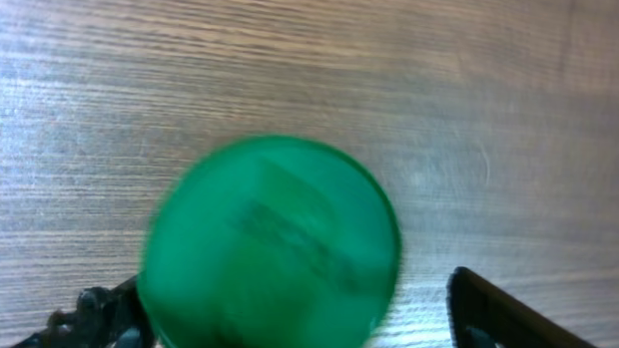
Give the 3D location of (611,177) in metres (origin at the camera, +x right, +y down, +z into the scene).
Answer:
(0.204, 0.003, 0.218)

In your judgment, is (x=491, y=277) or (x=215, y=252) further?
(x=491, y=277)

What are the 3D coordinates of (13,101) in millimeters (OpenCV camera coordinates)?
(-124, -31, 133)

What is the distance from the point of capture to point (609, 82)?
0.21 m

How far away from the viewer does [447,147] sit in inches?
7.30

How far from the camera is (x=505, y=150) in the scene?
195 mm

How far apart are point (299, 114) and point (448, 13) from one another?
10.3 cm

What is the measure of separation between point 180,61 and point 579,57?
0.24 metres

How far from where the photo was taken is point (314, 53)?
0.535 feet

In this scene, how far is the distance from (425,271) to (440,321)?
0.113 feet

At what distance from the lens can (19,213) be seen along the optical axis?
0.14m

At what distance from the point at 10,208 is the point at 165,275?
0.10 m

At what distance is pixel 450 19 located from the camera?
0.18 metres

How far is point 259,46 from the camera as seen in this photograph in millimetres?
156

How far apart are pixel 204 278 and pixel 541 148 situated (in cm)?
21.3

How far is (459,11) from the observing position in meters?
0.18

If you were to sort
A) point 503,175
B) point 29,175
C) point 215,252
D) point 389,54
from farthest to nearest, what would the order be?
point 503,175 → point 389,54 → point 29,175 → point 215,252

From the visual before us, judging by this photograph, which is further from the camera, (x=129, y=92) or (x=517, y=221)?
(x=517, y=221)

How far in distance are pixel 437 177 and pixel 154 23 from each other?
0.541 feet

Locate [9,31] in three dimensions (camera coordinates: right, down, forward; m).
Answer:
(-0.123, -0.059, 0.131)

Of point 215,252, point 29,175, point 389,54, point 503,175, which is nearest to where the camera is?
point 215,252

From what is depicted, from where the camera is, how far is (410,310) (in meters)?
0.19

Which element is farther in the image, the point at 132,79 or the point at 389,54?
the point at 389,54
